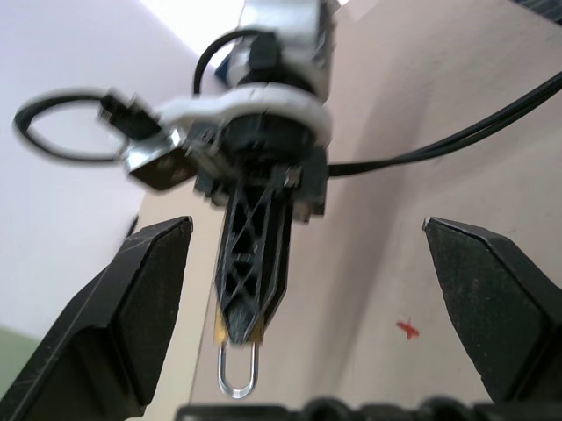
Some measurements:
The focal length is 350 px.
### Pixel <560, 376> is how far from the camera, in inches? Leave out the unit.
2.5

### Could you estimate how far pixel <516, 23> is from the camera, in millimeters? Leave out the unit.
255

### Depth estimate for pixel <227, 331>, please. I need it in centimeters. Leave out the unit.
14.5

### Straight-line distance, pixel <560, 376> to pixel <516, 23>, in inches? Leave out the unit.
11.2

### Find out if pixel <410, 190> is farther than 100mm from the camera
yes

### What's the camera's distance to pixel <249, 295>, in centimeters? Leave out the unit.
14.7

